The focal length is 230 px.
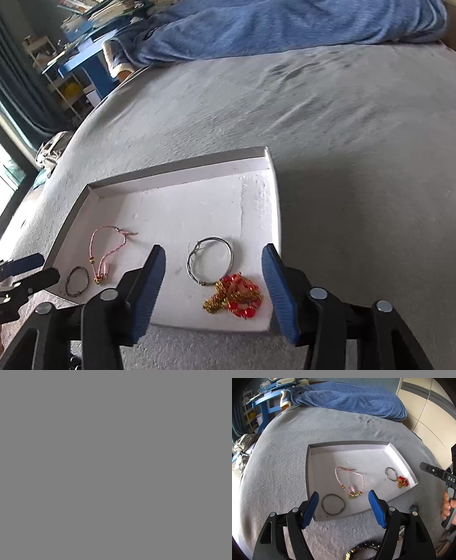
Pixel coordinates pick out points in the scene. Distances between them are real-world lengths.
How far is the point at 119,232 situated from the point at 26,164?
2.061 m

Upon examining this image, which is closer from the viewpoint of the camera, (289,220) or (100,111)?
(289,220)

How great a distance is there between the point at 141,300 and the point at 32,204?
1.829 meters

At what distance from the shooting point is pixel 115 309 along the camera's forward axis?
0.064 metres

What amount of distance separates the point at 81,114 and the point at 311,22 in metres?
2.041

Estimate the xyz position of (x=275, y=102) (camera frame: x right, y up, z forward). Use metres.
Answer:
(0.086, 0.150, 0.392)

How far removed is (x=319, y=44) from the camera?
61.7cm

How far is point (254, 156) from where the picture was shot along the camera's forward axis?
10.39 inches

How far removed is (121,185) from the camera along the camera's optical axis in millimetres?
323

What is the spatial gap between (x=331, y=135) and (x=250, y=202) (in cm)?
15.6

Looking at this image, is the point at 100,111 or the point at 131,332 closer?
the point at 131,332

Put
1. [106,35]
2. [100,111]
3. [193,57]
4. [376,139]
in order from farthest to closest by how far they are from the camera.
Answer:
[106,35] → [193,57] → [100,111] → [376,139]

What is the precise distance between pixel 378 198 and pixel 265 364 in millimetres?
191

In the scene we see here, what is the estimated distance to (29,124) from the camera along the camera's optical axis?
1.290 m

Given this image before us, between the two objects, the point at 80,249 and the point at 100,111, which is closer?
the point at 80,249

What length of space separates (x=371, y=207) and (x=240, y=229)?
0.457 feet

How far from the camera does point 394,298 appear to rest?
136mm

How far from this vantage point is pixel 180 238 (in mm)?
245

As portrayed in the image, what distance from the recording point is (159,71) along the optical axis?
31.84 inches

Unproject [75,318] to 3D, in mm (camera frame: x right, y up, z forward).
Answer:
(-54, -48, 60)

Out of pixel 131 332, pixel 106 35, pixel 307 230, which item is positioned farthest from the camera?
pixel 106 35

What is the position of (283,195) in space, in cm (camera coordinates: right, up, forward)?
(6.1, -1.2, 24.9)

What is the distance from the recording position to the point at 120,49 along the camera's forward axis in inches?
30.36
